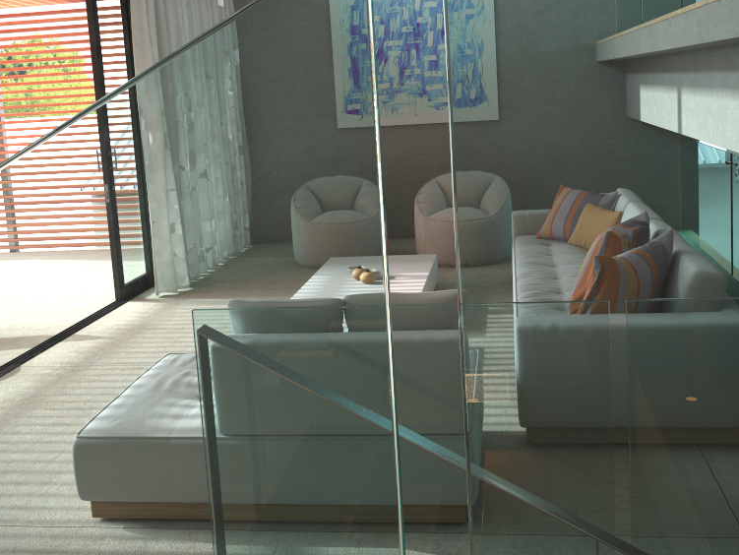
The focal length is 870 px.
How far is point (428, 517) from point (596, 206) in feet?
8.29

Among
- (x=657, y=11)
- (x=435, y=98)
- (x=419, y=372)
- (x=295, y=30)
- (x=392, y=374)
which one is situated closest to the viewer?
(x=657, y=11)

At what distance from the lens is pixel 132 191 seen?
564mm

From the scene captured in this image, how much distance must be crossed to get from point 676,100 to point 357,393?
0.27 m

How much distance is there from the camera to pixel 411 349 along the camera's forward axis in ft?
9.16

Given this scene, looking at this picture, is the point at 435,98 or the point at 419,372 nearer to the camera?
the point at 419,372

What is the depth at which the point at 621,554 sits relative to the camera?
0.57m

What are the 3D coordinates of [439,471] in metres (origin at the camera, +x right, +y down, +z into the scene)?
(0.23, 0.62, 2.87)

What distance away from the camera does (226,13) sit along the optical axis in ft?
29.6

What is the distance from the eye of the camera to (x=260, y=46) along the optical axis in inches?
20.8

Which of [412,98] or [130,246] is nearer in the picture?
[130,246]

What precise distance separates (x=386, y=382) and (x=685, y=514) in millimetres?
203

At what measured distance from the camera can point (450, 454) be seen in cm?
265

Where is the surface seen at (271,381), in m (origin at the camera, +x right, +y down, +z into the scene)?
(-0.06, 0.07, 0.58)

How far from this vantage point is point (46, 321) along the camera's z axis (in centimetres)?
59

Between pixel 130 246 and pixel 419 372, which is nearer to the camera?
pixel 130 246

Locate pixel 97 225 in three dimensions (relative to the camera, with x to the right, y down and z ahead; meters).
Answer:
(-0.18, -0.03, 0.57)

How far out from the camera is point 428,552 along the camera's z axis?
2.94 meters

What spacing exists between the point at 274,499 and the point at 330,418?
0.07 m

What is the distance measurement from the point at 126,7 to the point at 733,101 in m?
7.55

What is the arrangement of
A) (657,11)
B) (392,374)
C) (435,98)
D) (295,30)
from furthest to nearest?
(435,98) → (392,374) → (295,30) → (657,11)

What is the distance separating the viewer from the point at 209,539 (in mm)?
611

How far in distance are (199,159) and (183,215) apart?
4cm
